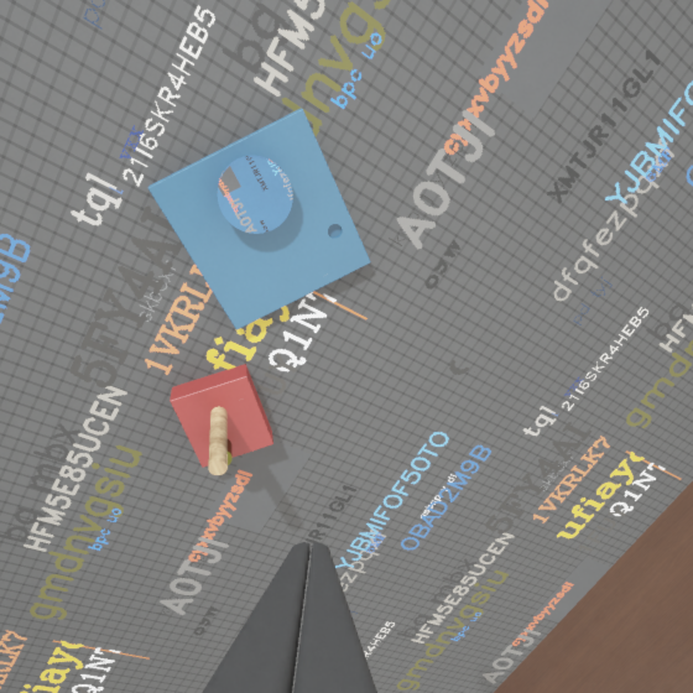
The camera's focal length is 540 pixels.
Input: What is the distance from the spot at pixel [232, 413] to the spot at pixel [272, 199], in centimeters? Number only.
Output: 15.6
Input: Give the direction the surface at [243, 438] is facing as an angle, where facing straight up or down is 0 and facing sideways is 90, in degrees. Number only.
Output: 0
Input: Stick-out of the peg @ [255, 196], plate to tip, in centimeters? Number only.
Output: 1.1
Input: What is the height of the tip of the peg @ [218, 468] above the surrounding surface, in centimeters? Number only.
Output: 6.2
